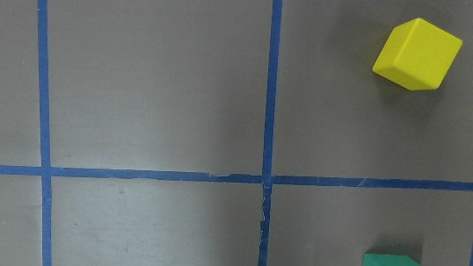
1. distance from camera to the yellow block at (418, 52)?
Somewhere near 38 centimeters.
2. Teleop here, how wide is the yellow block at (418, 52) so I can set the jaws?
It measures about 7 centimeters.
